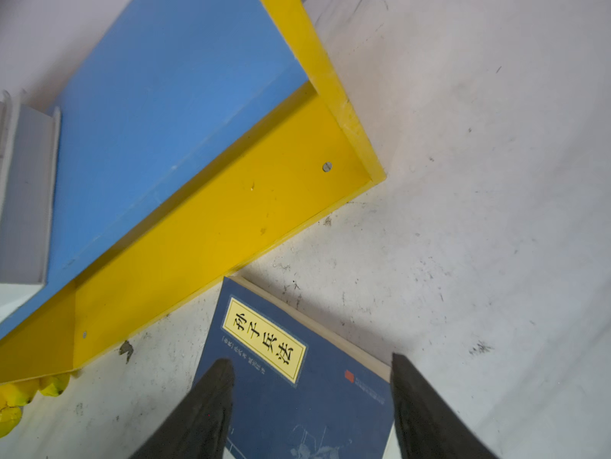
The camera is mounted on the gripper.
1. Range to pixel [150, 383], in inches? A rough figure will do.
Roughly 13 inches from the viewpoint.
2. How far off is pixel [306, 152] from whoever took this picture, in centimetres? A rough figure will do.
Pixel [306, 152] sits about 27 centimetres away.
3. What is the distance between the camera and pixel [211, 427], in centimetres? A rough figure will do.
About 8 centimetres.
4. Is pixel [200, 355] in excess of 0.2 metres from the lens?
yes
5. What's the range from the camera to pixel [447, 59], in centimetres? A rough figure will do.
I'd estimate 23 centimetres.
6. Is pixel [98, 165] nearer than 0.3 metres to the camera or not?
yes
